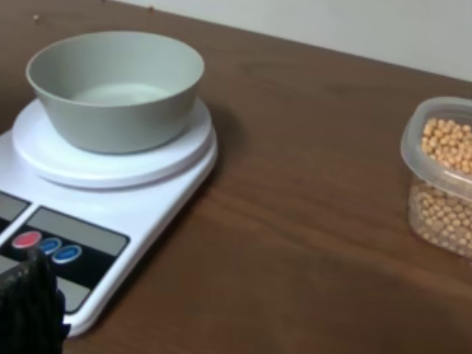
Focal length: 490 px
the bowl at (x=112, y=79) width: 3.8 inches
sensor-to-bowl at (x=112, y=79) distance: 15.4 inches
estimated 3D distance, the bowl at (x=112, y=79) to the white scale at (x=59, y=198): 4.6 inches
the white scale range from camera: 12.2 inches
